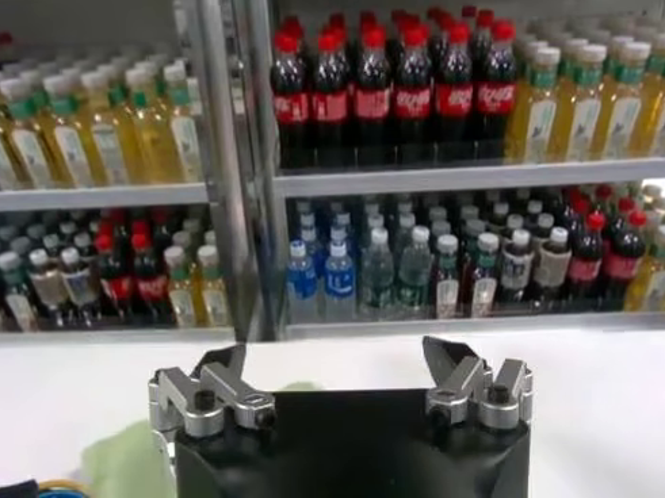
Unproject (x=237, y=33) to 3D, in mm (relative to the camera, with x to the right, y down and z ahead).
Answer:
(-145, -330, 685)

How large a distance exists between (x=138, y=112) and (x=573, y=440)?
2.599 ft

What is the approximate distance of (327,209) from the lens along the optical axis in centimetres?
106.1

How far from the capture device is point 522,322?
0.929 metres

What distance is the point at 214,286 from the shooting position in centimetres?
92.9

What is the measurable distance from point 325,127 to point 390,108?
0.119m

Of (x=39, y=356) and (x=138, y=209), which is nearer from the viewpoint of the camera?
(x=39, y=356)

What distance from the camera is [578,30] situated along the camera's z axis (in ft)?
2.857

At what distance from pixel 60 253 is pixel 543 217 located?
102.1 centimetres

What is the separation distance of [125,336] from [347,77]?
0.690 m

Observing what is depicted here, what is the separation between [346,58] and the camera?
76.1 centimetres

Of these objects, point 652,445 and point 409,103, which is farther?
point 409,103

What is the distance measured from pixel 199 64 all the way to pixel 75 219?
2.093 ft

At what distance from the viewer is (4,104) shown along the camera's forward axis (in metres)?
0.804

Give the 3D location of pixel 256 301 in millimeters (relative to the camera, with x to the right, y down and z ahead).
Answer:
(-142, 98, 840)

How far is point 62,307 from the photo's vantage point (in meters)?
0.944

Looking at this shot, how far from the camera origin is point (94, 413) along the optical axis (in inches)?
11.24

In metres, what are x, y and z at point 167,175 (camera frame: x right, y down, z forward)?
(-0.308, -0.137, 0.830)

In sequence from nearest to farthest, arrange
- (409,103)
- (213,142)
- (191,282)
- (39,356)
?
1. (39,356)
2. (213,142)
3. (409,103)
4. (191,282)

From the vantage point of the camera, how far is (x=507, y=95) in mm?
761

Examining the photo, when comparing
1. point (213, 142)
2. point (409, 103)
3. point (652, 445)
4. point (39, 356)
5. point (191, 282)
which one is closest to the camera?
point (652, 445)

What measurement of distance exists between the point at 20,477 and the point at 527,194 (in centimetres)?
102.8
